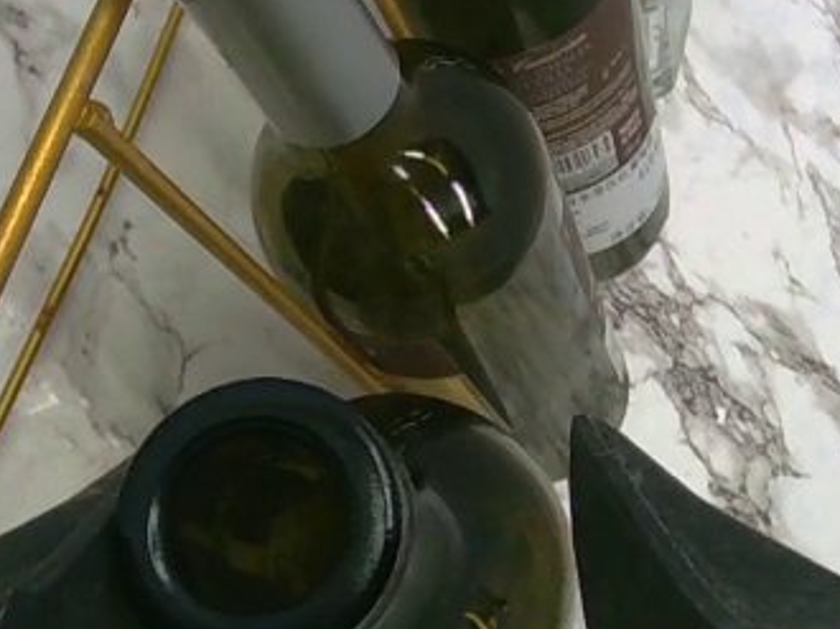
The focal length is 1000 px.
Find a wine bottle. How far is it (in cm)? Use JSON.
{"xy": [406, 197], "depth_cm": 21.2}
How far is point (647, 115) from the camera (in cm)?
33.8
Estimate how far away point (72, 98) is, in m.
0.157
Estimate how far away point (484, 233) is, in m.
0.227
